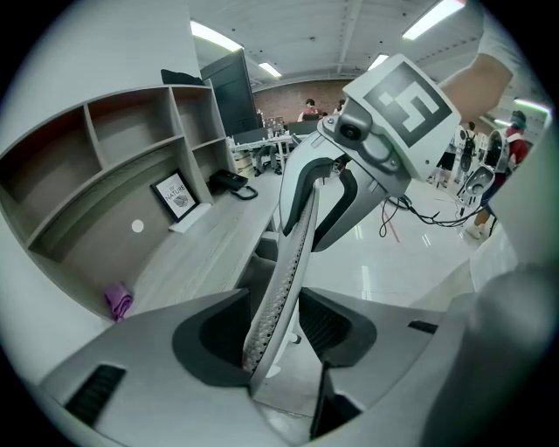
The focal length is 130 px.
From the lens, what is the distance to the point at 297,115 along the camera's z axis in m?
4.113

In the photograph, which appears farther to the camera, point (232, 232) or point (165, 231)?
point (165, 231)

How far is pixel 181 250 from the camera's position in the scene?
0.403 meters

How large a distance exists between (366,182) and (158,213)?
0.679 meters

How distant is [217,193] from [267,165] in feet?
9.626

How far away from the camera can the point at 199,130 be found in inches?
22.46

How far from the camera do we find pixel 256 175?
3.031 metres

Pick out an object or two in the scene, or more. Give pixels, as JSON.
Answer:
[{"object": "purple cloth", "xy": [120, 299]}, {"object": "backrest", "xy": [285, 279]}]

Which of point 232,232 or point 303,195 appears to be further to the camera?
point 232,232

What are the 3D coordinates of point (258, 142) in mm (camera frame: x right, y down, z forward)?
(-364, -1622, 2408)

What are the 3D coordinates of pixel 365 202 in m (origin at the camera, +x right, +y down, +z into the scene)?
(0.081, -0.018, 0.107)

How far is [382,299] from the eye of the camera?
28.05 inches

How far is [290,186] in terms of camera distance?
127mm

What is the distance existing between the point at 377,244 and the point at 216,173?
4.738ft

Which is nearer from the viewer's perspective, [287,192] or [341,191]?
[287,192]

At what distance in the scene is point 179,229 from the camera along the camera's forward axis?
491 mm

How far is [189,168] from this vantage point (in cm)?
49.6

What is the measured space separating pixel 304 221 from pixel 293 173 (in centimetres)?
4.9
